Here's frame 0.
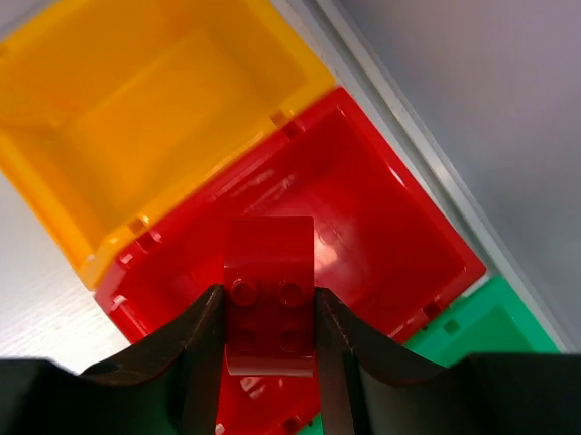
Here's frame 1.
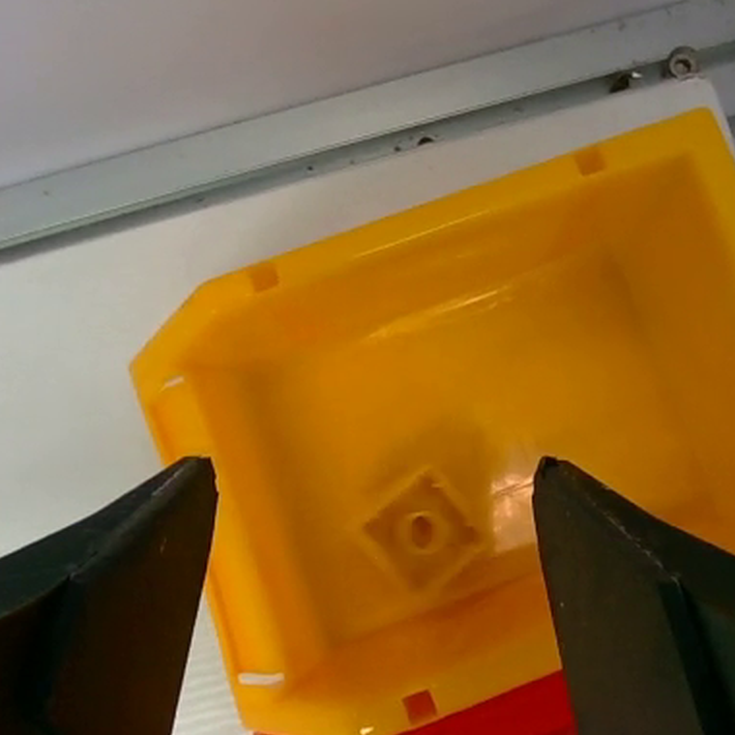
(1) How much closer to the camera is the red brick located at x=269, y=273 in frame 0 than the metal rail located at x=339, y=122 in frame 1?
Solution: 164 millimeters
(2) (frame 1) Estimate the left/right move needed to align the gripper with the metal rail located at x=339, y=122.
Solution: left: 13 millimeters
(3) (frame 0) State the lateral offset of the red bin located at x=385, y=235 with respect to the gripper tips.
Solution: right: 74 millimeters
